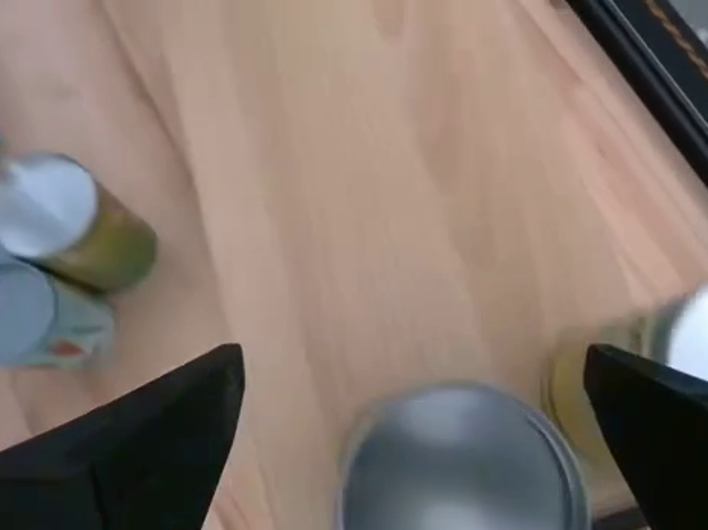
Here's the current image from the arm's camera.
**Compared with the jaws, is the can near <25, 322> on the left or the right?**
Left, I think.

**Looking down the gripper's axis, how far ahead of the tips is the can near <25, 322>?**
0.168 meters ahead.

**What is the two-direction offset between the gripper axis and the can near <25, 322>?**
Move 0.220 meters left and 0.072 meters down.

